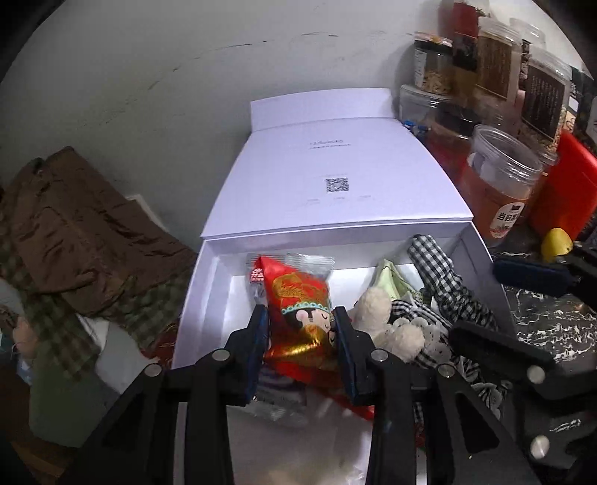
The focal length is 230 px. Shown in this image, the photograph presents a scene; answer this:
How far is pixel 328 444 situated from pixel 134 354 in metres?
0.558

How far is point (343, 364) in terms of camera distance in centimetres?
8.1

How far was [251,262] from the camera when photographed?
0.193m

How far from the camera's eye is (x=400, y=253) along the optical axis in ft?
0.591

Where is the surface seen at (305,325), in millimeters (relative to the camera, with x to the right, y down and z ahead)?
(4, 31, 94)

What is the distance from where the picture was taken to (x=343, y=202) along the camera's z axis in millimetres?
172

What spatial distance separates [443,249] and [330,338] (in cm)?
14.4

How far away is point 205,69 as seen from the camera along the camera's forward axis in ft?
0.907

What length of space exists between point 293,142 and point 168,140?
0.335 metres

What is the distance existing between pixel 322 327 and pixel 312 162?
0.172 metres

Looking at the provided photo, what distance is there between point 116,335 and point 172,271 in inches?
9.97

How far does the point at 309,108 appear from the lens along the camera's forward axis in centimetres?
29.5

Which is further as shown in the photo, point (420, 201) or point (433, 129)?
point (433, 129)

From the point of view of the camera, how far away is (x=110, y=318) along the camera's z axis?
1.413 ft

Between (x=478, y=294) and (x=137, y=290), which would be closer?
(x=478, y=294)

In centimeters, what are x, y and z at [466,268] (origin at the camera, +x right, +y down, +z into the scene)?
(14.2, 1.4, 15.4)

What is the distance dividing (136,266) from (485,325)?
2.271ft

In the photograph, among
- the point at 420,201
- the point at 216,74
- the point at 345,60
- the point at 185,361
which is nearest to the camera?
the point at 185,361

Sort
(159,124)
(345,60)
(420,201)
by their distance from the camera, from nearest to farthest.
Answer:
(420,201), (345,60), (159,124)

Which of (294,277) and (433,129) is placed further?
(433,129)

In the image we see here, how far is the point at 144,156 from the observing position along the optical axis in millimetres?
440

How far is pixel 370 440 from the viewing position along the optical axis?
11.5 centimetres

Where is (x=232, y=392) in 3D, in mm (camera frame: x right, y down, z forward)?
(-21, 46, 62)
